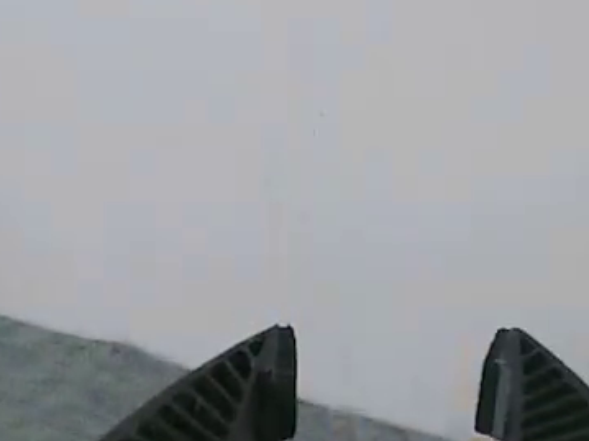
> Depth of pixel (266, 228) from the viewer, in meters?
0.456 meters
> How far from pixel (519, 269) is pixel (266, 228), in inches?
6.0 inches
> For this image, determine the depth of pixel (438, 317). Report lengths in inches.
17.5 inches
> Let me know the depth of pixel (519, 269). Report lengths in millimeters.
406 millimeters
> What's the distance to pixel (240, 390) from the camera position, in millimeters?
110 millimeters
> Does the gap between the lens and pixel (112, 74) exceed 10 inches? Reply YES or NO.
YES
